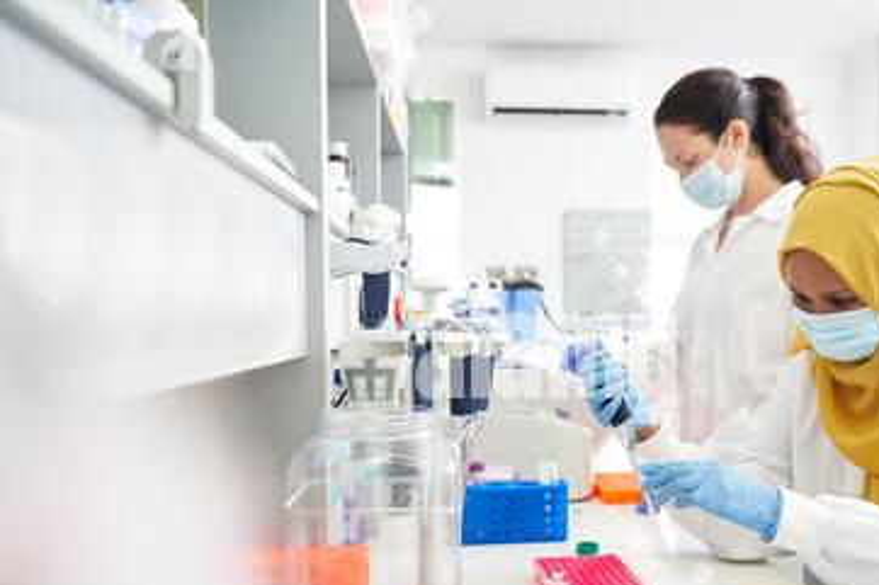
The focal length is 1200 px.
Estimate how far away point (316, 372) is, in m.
1.254
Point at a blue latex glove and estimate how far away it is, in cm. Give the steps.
Pixel: (715, 493)
Edge pixels: (642, 469), (780, 513)
Size in the image = sqrt((780 - 642)**2 + (513 - 469)**2) = 145 px
True size ~ 14.6 cm
Depth = focal length * true size / size in the image = 1200 * 14.6 / 145 = 120.8 cm
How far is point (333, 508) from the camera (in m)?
1.110
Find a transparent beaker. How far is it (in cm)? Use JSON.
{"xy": [375, 569], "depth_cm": 105.0}
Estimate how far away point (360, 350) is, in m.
1.251
